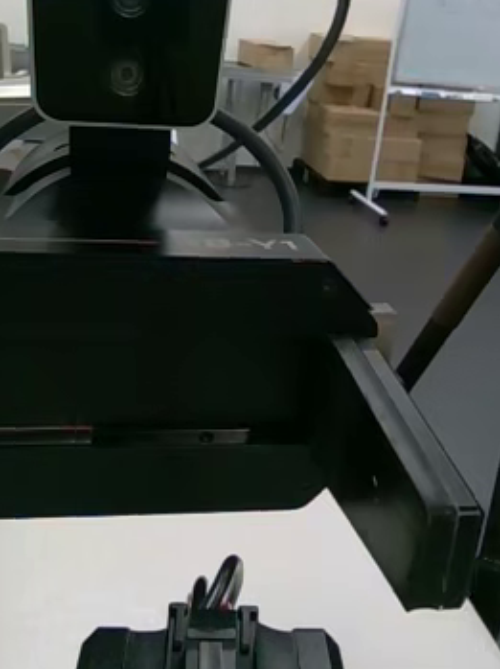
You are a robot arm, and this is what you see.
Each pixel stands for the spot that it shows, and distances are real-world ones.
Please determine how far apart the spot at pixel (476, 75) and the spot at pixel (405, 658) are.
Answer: 439.8 centimeters
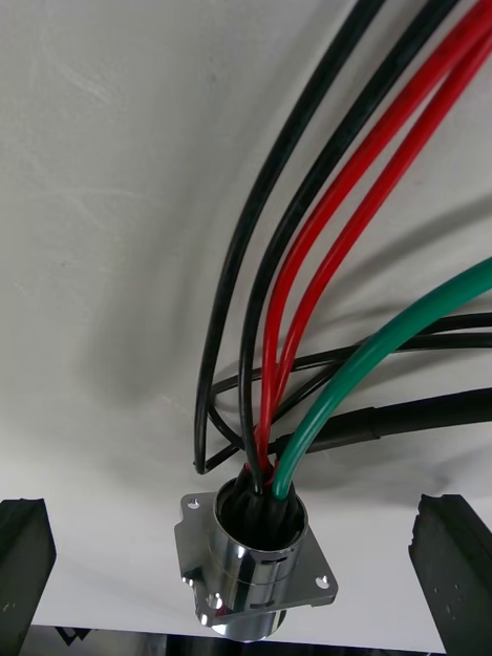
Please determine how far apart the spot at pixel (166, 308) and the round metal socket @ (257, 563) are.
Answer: 5.6 centimeters
